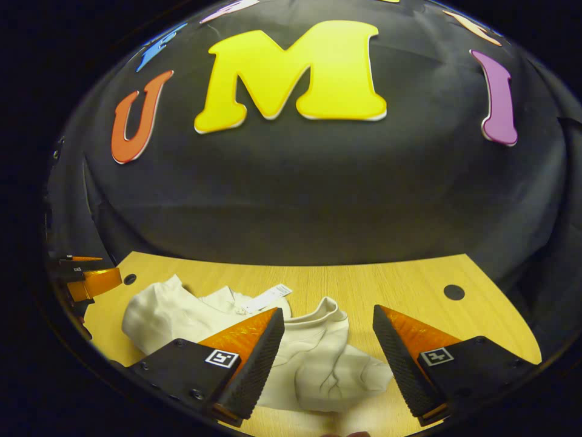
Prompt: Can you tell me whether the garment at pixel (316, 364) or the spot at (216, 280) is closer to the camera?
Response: the garment at pixel (316, 364)

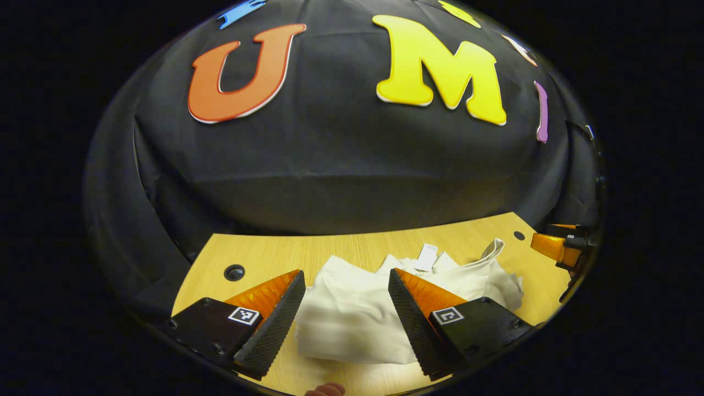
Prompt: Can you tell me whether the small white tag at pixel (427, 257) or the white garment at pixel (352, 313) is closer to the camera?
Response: the white garment

